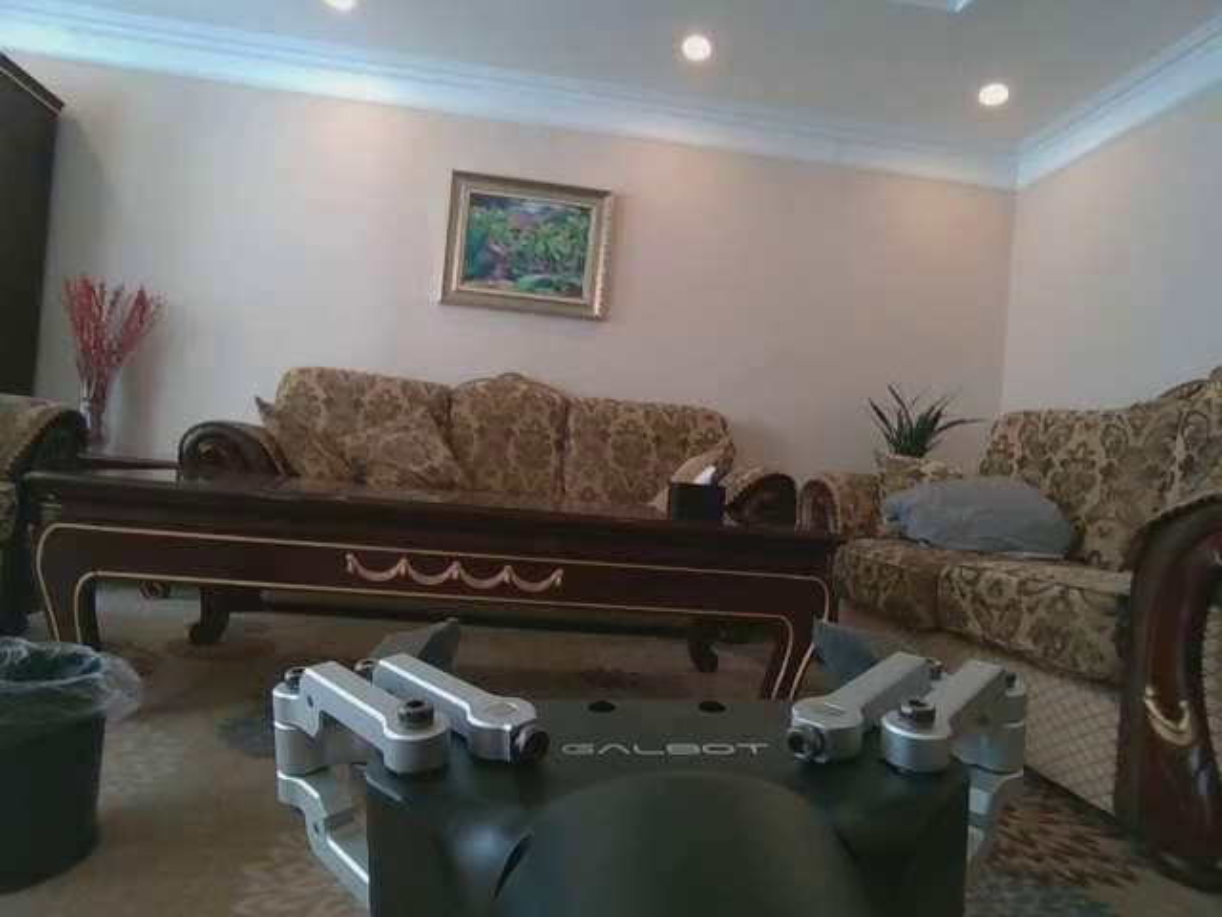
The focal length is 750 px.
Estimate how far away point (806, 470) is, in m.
3.716
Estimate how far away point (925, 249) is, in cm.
383.6
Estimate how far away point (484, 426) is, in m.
3.256
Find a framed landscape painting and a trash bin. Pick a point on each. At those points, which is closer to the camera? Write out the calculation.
Framed landscape painting: at (527, 247), depth: about 357.1 cm
Trash bin: at (62, 688), depth: about 95.9 cm
Depths: 95.9 < 357.1
Closer: trash bin
